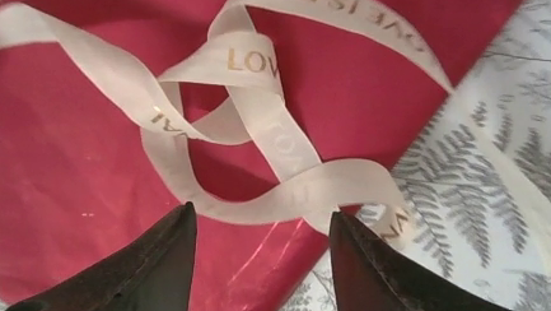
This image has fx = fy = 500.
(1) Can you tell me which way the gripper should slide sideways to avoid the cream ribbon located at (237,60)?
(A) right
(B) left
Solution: A
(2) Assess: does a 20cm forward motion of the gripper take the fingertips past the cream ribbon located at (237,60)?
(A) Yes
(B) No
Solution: A
